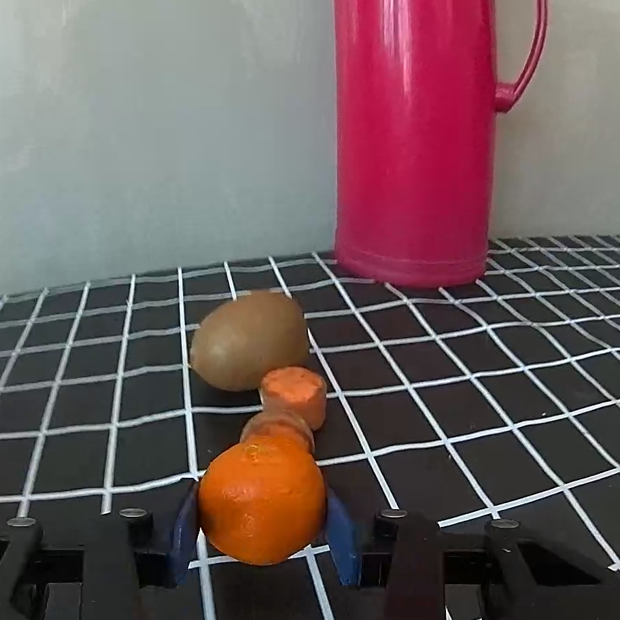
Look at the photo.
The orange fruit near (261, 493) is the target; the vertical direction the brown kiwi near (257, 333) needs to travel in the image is down.
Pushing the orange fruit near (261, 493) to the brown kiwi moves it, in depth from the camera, farther
